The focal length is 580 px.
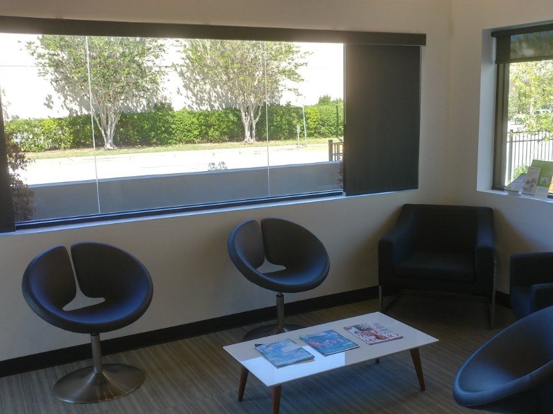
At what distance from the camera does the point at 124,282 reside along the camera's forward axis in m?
4.02

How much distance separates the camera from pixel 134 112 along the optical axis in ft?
14.4

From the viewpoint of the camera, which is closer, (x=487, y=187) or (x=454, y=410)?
(x=454, y=410)

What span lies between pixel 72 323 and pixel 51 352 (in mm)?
896

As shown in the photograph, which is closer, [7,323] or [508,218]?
[7,323]

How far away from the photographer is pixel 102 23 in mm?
4071

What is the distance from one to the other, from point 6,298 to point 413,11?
13.4 feet

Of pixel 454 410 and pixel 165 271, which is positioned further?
pixel 165 271

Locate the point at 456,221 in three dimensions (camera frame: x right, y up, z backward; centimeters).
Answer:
(164, -13, -523)

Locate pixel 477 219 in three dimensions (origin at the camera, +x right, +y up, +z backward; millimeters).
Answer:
(1800, -114, -5154)

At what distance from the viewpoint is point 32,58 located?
4.01 m

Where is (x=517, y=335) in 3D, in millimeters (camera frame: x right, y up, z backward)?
(1251, -668, -2973)

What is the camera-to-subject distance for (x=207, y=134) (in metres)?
4.72

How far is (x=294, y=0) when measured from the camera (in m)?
4.72

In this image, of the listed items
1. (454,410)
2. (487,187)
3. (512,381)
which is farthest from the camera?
(487,187)

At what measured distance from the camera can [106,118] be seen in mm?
4291

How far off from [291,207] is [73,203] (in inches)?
68.6

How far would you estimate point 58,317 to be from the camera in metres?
3.46

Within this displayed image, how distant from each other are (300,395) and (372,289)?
6.43ft

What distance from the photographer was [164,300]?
4538mm

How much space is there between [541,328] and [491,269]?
1636 mm

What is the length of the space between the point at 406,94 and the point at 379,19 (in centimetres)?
71

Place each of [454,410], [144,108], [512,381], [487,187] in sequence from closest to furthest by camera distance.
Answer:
[512,381] → [454,410] → [144,108] → [487,187]
